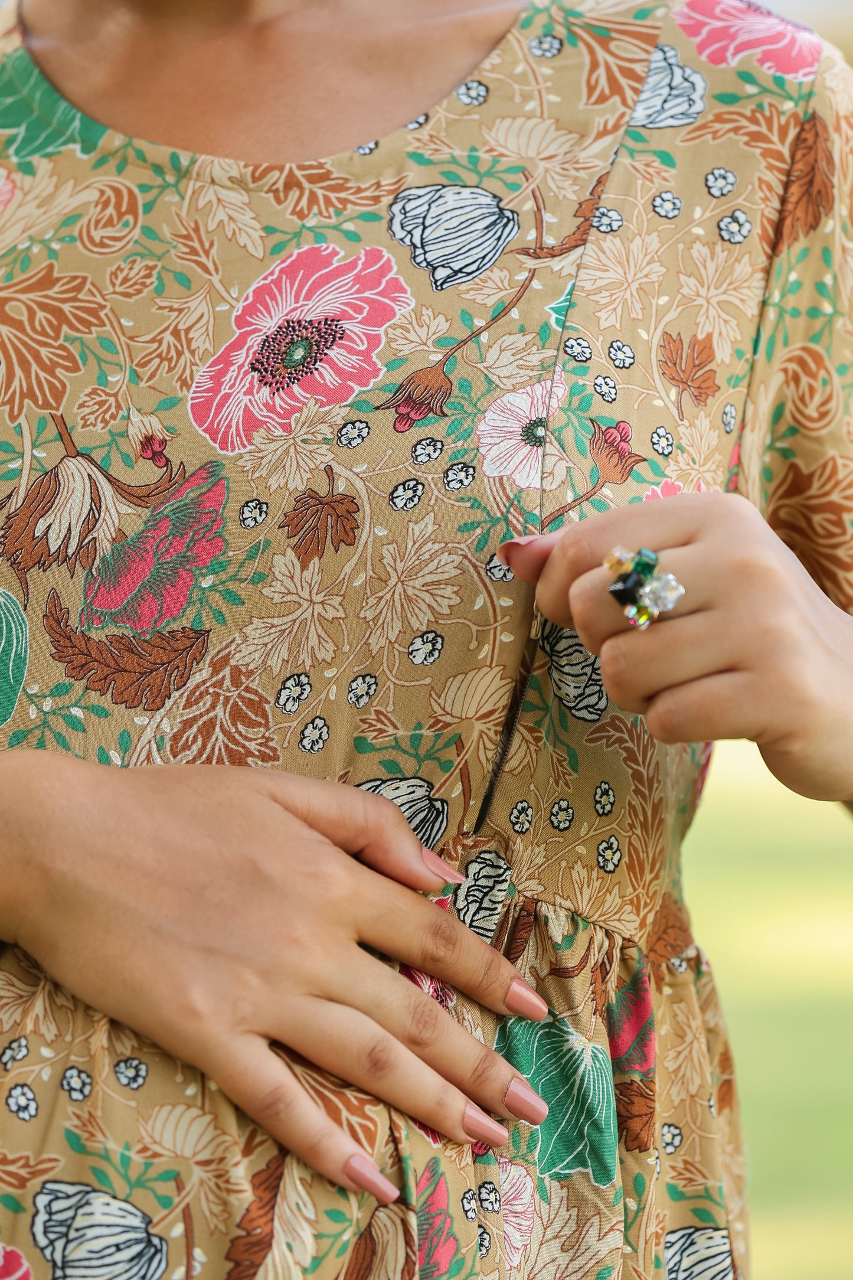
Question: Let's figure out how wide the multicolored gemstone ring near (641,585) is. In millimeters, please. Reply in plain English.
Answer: The multicolored gemstone ring near (641,585) measures 25 mm across.

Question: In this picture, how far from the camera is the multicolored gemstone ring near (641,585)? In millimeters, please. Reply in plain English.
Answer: The image puts the multicolored gemstone ring near (641,585) at a depth of 548 mm.

